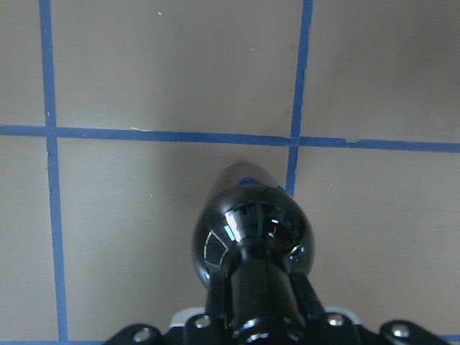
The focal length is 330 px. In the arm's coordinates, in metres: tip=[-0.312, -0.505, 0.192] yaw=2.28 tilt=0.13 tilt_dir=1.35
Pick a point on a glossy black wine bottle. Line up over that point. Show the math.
Glossy black wine bottle: pixel (252, 231)
Going straight down, the gripper lands at: (229, 190)
Offset right in the image ~ 0.000 m
Offset up in the image ~ 0.022 m, after correcting for the viewing angle (in raw pixels, the point is below the landing spot)
Image right, in the arm's axes = (cos(yaw), sin(yaw)) = (cos(2.28), sin(2.28)) = (-0.651, 0.759)
Image up, in the arm's axes = (-sin(yaw), cos(yaw)) = (-0.759, -0.651)
Move = offset right * image right + offset up * image up = 0.000 * (-0.651, 0.759) + 0.022 * (-0.759, -0.651) = (-0.017, -0.014) m
Goal = tip + move = (-0.312, -0.505) + (-0.017, -0.014) = (-0.329, -0.519) m
Length of the move = sqrt((-0.017)**2 + (-0.014)**2) = 0.022 m
Lined up before moving (within 0.02 m)? 0.022 >= 0.02, so no
